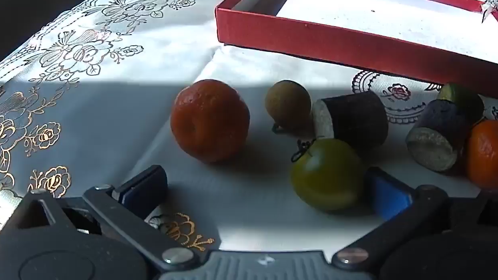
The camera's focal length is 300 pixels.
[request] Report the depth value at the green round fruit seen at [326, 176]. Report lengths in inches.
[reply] approximately 5.0 in
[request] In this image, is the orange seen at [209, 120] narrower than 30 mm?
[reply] no
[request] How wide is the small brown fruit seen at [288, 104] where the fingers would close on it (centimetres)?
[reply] approximately 2.7 cm
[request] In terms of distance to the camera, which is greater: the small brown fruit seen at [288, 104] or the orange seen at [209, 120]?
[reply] the small brown fruit
